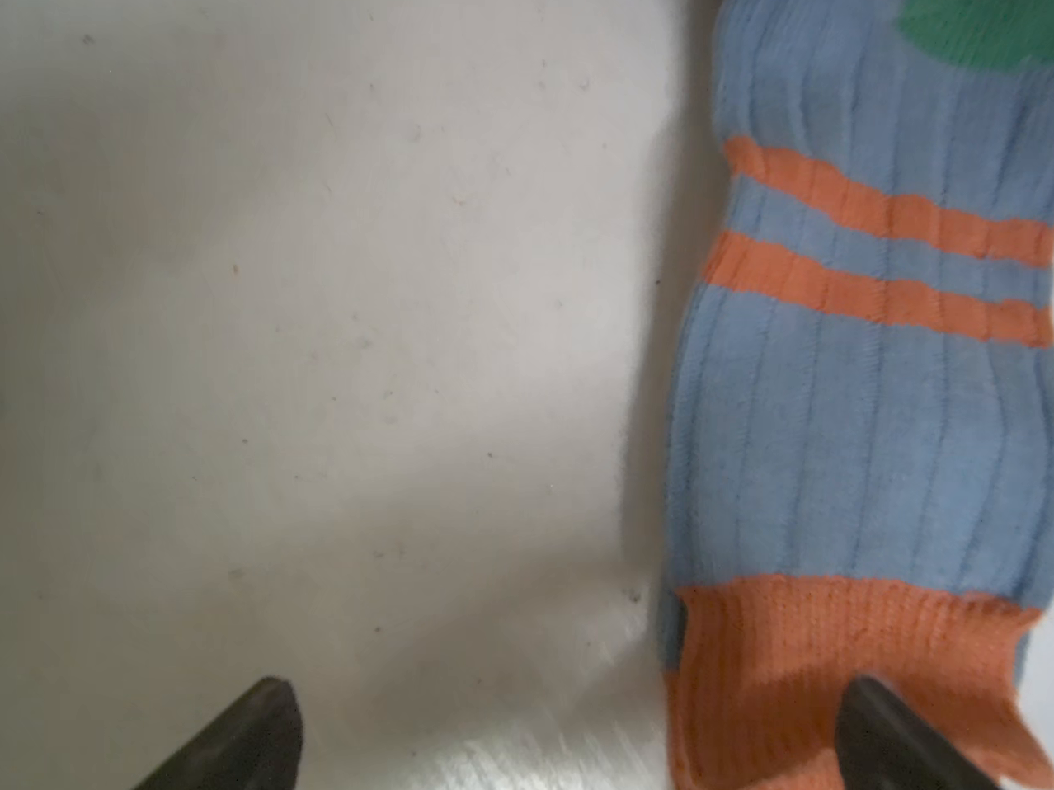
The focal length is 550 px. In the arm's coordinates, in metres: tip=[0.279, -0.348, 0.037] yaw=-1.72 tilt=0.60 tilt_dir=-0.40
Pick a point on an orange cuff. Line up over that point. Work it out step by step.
Orange cuff: at (783, 635)
Going straight down, the gripper lands at: (548, 666)
Offset right in the picture ~ 0.049 m
Offset up in the picture ~ 0.006 m
Picture right, in the arm's axes = (cos(yaw), sin(yaw)) = (cos(-1.72), sin(-1.72)) = (-0.149, -0.989)
Picture up, in the arm's axes = (-sin(yaw), cos(yaw)) = (0.989, -0.149)
Move = offset right * picture right + offset up * picture up = 0.049 * (-0.149, -0.989) + 0.006 * (0.989, -0.149) = (-0.001, -0.049) m
Goal = tip + move = (0.279, -0.348) + (-0.001, -0.049) = (0.278, -0.397) m
Distance to move = sqrt((-0.001)**2 + (-0.049)**2) = 0.049 m
Lined up before moving (within 0.02 m)? 0.049 >= 0.02, so no
